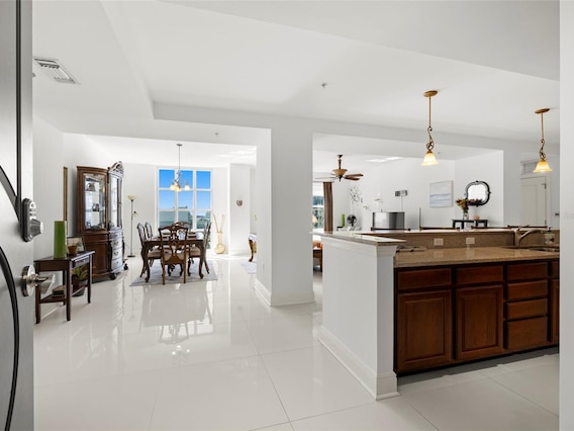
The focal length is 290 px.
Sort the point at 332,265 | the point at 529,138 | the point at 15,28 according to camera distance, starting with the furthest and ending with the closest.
the point at 529,138 → the point at 332,265 → the point at 15,28

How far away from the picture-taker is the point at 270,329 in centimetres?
302

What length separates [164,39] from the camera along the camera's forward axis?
2193mm

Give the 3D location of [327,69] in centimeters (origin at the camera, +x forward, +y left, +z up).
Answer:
(275, -39, 140)

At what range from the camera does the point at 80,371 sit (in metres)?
2.14

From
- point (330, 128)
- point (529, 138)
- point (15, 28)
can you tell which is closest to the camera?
point (15, 28)

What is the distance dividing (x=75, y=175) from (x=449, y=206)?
7662mm

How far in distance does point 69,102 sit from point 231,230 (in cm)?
569

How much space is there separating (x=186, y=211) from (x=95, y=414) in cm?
743

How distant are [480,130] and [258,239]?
160 inches

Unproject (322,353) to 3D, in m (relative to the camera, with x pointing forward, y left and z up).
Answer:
(2.53, -0.31, -1.22)

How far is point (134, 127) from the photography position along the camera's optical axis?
3.70 m

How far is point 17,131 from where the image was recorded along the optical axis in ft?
2.50

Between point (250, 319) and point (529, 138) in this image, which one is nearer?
point (250, 319)

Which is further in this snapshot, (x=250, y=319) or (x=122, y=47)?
(x=250, y=319)

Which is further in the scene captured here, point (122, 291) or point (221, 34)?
point (122, 291)

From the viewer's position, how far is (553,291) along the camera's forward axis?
2557 mm

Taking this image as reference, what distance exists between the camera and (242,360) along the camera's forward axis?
2377 millimetres

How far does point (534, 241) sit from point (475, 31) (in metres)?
2.53

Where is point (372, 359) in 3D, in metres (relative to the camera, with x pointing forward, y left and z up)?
(2.02, -0.59, -1.00)

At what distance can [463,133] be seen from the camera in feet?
16.3

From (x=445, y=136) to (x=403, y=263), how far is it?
3781 millimetres

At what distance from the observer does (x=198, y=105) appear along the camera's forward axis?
11.4ft
